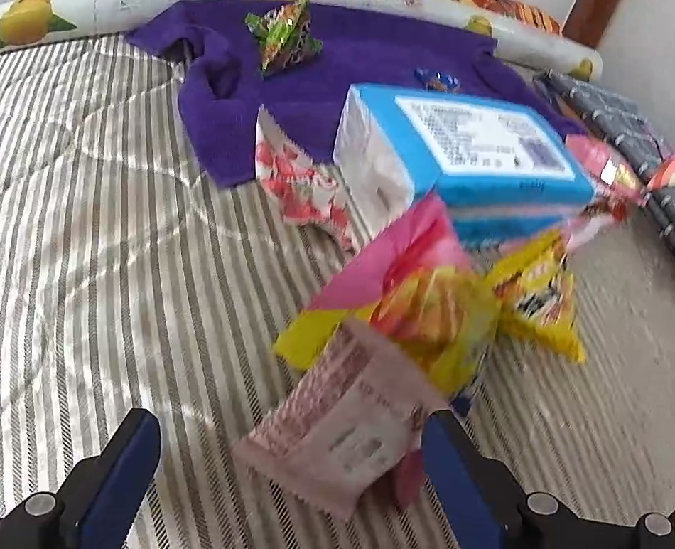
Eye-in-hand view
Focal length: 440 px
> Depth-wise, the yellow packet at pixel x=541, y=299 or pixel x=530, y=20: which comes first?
The yellow packet at pixel x=541, y=299.
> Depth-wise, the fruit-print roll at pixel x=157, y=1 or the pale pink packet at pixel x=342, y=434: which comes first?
The pale pink packet.
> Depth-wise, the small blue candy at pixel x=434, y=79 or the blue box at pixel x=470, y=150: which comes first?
The blue box.
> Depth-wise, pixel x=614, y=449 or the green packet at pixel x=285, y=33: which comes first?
Pixel x=614, y=449.
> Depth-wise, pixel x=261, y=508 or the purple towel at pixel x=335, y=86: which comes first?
Pixel x=261, y=508.
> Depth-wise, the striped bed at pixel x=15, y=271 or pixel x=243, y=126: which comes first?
The striped bed at pixel x=15, y=271.
